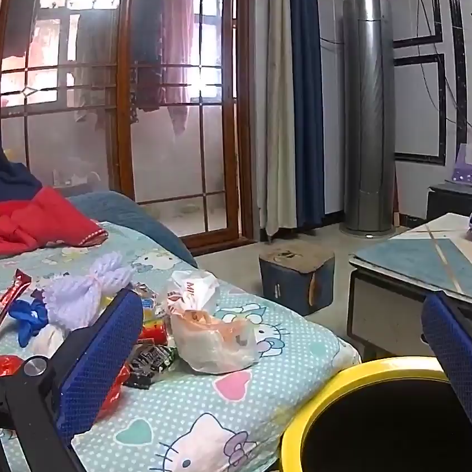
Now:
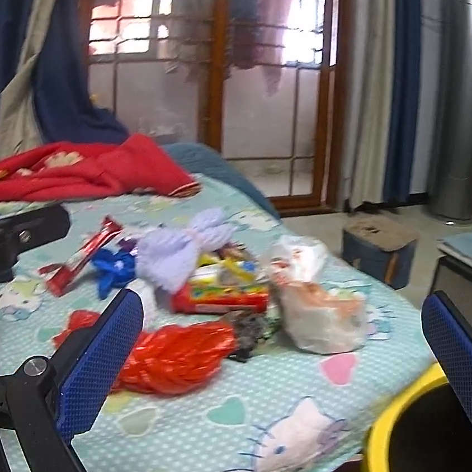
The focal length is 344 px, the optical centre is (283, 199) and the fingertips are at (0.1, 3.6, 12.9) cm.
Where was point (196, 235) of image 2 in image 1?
[96, 280]
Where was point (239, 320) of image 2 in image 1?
[139, 352]
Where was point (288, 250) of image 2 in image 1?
[180, 284]
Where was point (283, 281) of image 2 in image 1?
[174, 312]
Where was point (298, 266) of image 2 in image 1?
[189, 297]
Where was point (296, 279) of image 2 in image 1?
[185, 309]
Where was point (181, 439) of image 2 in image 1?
[97, 460]
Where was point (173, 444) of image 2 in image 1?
[91, 464]
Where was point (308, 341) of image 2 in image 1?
[200, 364]
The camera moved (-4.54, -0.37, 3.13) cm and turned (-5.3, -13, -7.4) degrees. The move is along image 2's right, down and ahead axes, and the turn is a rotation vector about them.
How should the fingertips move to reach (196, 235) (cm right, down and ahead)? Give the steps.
Same point in image 1: (96, 280)
Lens distortion: too large to triangulate
Depth ≈ 36.8 cm
Right of the camera ≈ -9.6 cm
Down from the camera ≈ 4.0 cm
From the fingertips = (right, down, depth) - fingertips = (-9.6, 4.0, 36.8) - (0.1, 3.6, 12.9) = (-9.7, 0.4, 23.9) cm
Is that point where the fingertips would close? no
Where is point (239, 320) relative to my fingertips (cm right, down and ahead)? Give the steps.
Same point in image 1: (139, 352)
Lens distortion: too large to triangulate
Depth ≈ 29.2 cm
Right of the camera ≈ -3.9 cm
Down from the camera ≈ 10.8 cm
From the fingertips = (right, down, depth) - fingertips = (-3.9, 10.8, 29.2) - (0.1, 3.6, 12.9) = (-4.0, 7.2, 16.3) cm
Is that point where the fingertips would close? no
